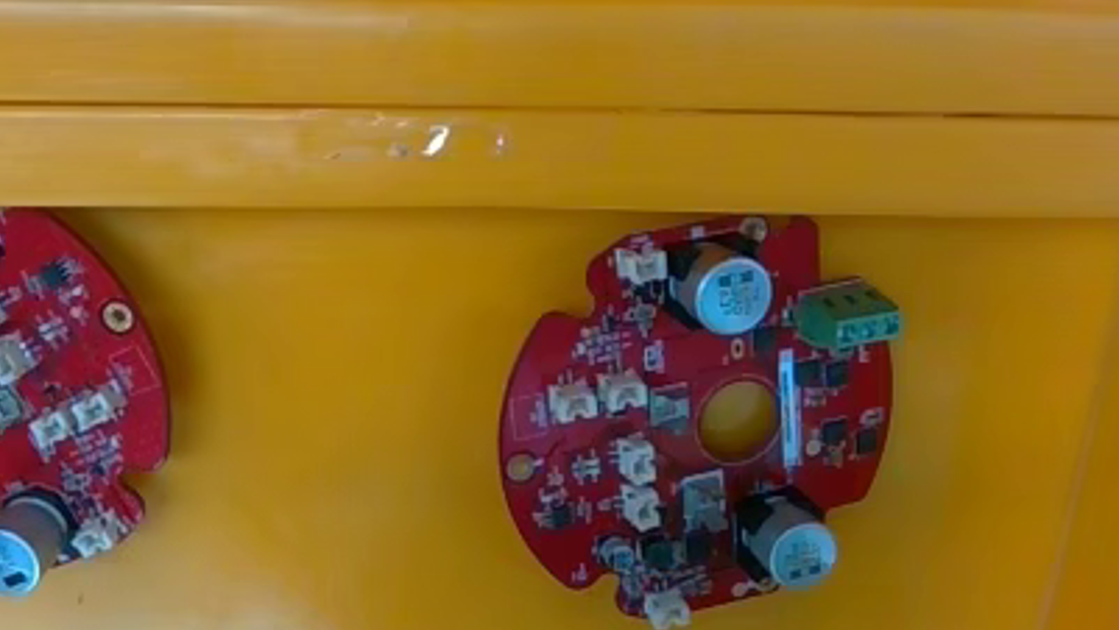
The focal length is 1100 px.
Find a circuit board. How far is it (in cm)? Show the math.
Position in the image: (598, 444)
Edges: (513, 521), (812, 347)
Size in pixels = sqrt((812 - 513)^2 + (521 - 347)^2) = 346 px
True size ≈ 7.5 cm
Depth = focal length * true size / size in pixels = 1100 * 7.5 / 346 = 23.8 cm
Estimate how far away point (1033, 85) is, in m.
0.162
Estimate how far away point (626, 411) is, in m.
0.233
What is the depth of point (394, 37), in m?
0.157
